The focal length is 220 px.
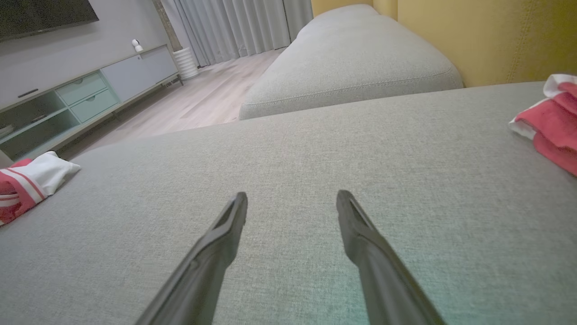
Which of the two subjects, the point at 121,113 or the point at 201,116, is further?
the point at 121,113

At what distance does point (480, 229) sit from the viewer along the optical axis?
0.138 m

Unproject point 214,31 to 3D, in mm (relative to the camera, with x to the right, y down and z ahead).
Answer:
(-1165, -2352, 3454)

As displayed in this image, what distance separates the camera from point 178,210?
21.9 centimetres

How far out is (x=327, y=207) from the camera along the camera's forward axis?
7.00 inches

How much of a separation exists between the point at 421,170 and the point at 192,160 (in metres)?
0.267

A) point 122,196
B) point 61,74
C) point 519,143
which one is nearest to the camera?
point 519,143

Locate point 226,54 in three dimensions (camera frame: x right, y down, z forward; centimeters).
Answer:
(-102.1, -208.0, 365.0)

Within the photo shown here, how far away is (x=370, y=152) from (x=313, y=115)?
14.1 cm

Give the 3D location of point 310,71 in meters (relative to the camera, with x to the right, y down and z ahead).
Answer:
(0.060, -0.290, 0.593)

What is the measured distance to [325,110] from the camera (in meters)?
0.343

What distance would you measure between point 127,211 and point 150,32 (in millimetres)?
3684

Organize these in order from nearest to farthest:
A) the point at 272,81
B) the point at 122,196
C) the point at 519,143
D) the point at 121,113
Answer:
the point at 519,143 < the point at 122,196 < the point at 272,81 < the point at 121,113

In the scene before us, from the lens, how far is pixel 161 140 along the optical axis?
16.35 inches

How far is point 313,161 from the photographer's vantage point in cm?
22.9

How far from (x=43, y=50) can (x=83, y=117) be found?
72.4cm

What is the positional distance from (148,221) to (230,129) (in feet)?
0.653

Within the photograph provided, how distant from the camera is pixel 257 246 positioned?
6.52 inches

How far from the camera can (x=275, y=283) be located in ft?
0.467

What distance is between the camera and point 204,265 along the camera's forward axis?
7.1cm

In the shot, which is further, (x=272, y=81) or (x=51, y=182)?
(x=272, y=81)

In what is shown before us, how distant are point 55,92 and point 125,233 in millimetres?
2242

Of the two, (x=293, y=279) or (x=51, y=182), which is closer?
(x=293, y=279)
